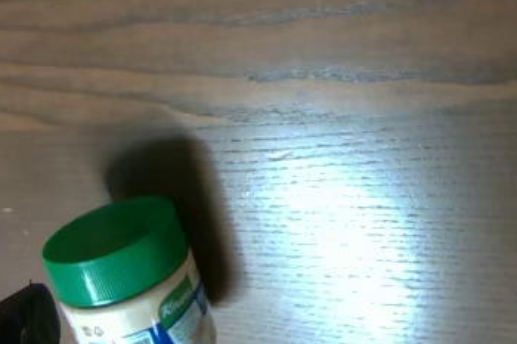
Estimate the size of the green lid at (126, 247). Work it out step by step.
Physical size: about 5.9 cm
Edges: (52, 278), (179, 226)
Size in pixels = sqrt((179 - 52)^2 + (278 - 226)^2) = 137 px
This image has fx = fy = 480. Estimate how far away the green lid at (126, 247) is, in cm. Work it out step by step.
Distance = focal length * physical size / size in pixels = 480 * 5.9 / 137 = 20.7 cm
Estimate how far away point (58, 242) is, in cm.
22.7
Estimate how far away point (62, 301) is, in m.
0.22
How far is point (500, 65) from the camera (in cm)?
19.4
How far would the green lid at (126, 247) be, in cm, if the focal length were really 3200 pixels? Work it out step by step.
Distance = focal length * physical size / size in pixels = 3200 * 5.9 / 137 = 137.8 cm
